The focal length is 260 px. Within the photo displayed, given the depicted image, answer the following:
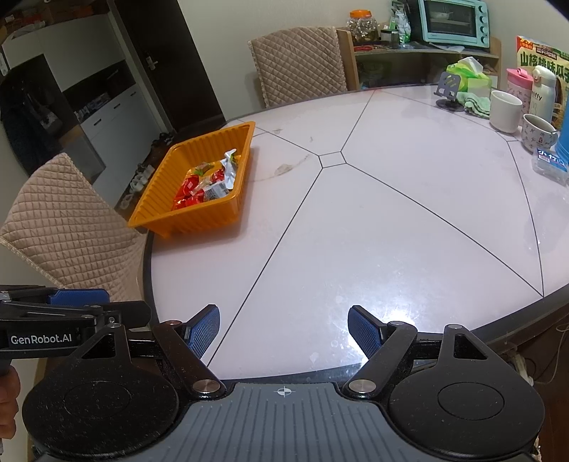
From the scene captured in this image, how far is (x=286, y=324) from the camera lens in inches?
11.79

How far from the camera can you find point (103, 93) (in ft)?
6.468

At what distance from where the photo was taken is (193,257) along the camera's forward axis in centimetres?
41.0

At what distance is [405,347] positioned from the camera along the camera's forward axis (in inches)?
2.91

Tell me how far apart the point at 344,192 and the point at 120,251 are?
0.965 metres

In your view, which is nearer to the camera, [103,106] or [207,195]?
[207,195]

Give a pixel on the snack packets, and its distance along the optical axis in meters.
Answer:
[206,185], 0.510 meters

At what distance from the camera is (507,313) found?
224mm

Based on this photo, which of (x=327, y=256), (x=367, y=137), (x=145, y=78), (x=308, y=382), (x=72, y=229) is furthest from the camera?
(x=145, y=78)

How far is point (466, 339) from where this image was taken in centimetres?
7.3

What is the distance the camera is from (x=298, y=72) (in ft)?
3.705

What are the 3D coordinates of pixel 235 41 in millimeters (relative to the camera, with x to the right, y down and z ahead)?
(-280, -1153, 1151)

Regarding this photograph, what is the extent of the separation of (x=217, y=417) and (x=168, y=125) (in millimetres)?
3621

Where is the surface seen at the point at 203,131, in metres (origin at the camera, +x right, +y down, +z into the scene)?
(-0.924, -1.303, 2.741)

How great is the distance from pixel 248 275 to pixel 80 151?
2378 millimetres

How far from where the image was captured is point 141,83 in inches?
94.48

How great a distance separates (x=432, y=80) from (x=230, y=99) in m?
1.223

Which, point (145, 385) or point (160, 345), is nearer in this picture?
point (145, 385)
